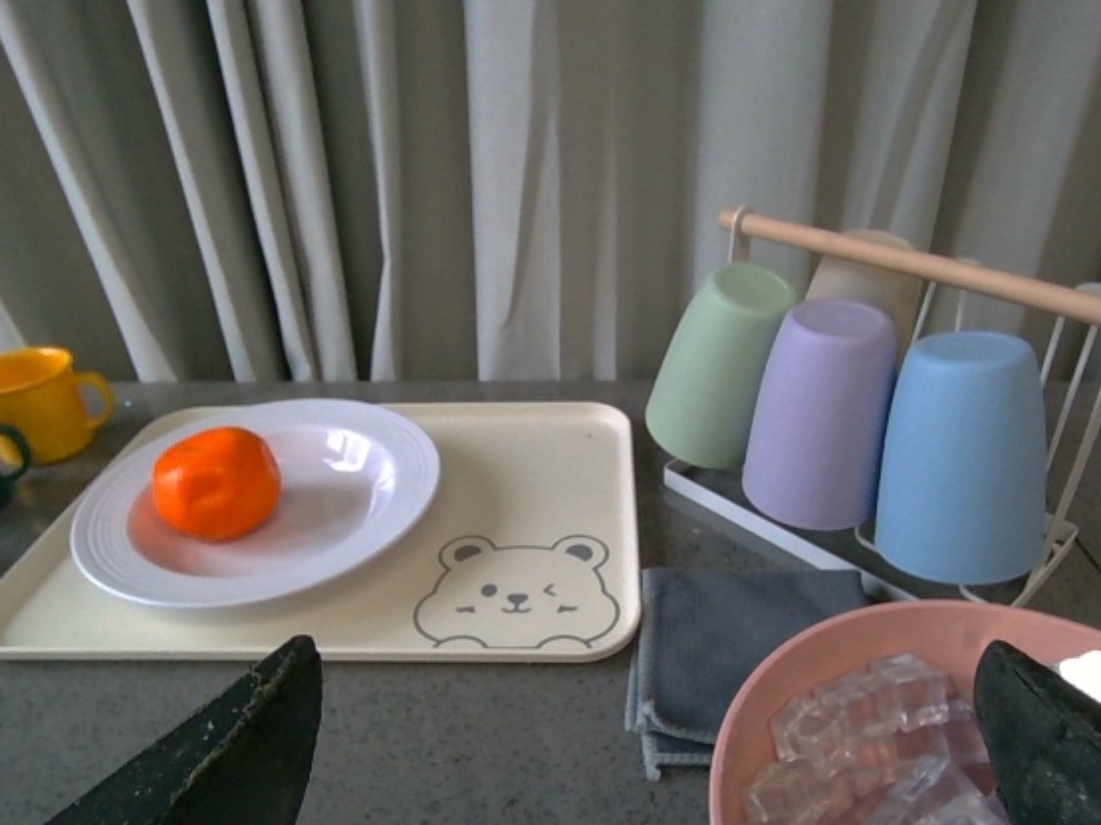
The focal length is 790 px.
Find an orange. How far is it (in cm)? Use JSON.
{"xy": [215, 480], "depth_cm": 46.9}
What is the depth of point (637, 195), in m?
0.61
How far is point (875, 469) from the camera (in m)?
0.40
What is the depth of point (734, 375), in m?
0.43
